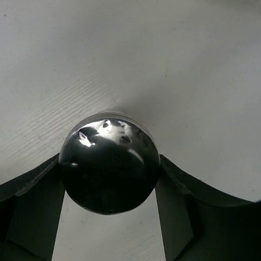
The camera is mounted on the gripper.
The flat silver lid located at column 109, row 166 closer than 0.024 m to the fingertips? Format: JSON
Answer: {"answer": false}
